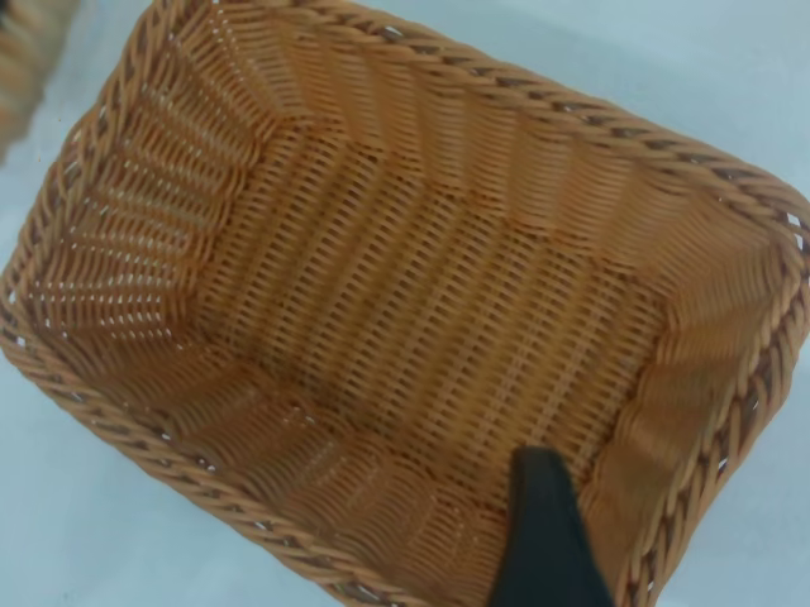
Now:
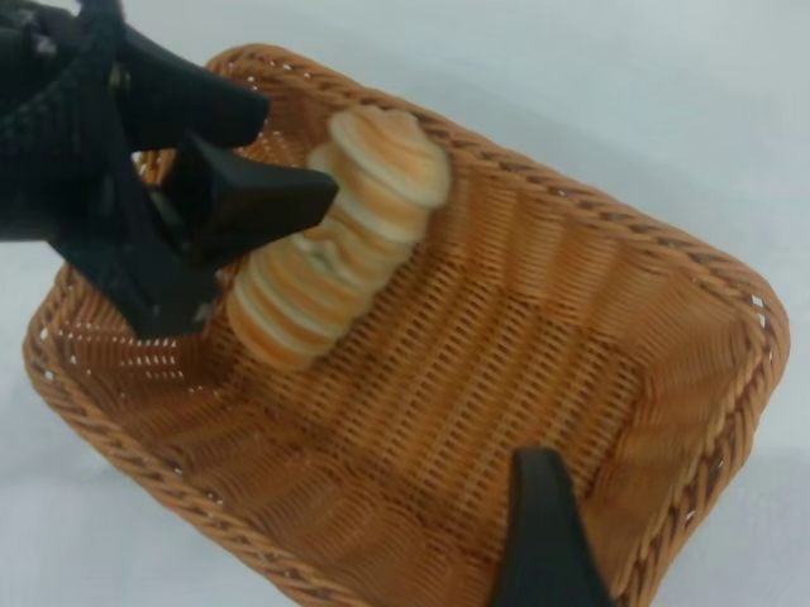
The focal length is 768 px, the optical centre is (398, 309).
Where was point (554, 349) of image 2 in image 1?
[566, 284]
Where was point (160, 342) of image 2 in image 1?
[143, 298]
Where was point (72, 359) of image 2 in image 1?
[46, 323]
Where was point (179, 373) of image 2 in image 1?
[165, 331]
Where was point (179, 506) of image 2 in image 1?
[167, 475]
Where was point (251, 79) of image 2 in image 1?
[215, 1]
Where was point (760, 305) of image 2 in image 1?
[796, 224]
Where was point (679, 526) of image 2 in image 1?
[709, 476]
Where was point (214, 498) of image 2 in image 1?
[205, 464]
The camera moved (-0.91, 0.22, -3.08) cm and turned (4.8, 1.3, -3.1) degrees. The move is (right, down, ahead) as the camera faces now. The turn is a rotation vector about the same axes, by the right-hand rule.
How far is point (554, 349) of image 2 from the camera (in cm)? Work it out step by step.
Same point in image 1: (566, 284)
Lens distortion: small
Corrected for the turn = (566, 284) rotated by (-4.8, -1.3, 3.1) degrees = (547, 357)
Parallax in y = 357 − 349 = 8 px, too small to triangulate
Estimated depth ≈ 38.6 cm
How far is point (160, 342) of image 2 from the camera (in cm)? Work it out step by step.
Same point in image 1: (143, 298)
Lens distortion: small
Corrected for the turn = (143, 298) rotated by (-4.8, -1.3, 3.1) degrees = (122, 348)
Parallax in x = 122 − 160 = -38 px
Pixels from centre = 122 − 398 = -276 px
Depth = (focal length × move right − pixels from centre × move ahead) / parallax = (768 × (-0.91) − (-276) × (-3.08)) / (-38) = (-698.88 − 850.08) / (-38) = -1548.96 / (-38) = 40.8 cm
